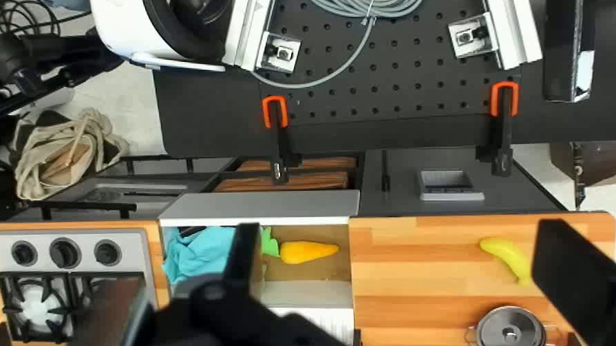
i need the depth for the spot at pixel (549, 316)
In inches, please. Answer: 31.6 inches
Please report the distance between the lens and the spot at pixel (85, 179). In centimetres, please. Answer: 135.9 centimetres
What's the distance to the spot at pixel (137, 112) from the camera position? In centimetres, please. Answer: 153.1 centimetres
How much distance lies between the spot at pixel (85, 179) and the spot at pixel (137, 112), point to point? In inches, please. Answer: 10.9 inches
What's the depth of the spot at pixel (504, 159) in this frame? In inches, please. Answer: 22.4 inches
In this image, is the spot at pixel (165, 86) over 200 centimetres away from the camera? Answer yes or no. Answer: no
